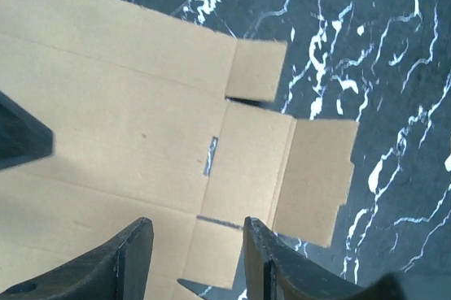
(1) Would the gripper have to move left or right to meet the cardboard at (123, 75)?
Solution: left
(2) the depth at the cardboard at (123, 75)? Use centimetres.
Solution: 26.0
